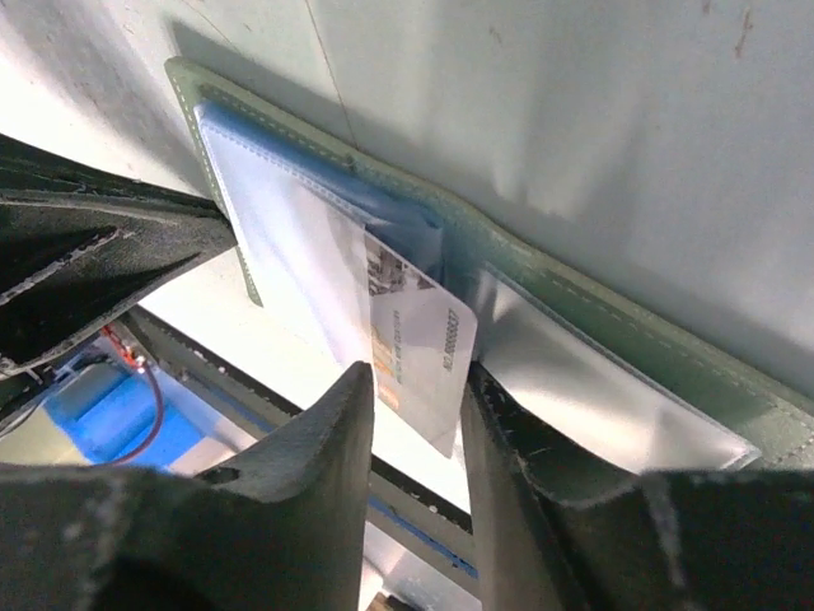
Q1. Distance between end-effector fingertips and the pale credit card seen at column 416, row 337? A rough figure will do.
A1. 2 centimeters.

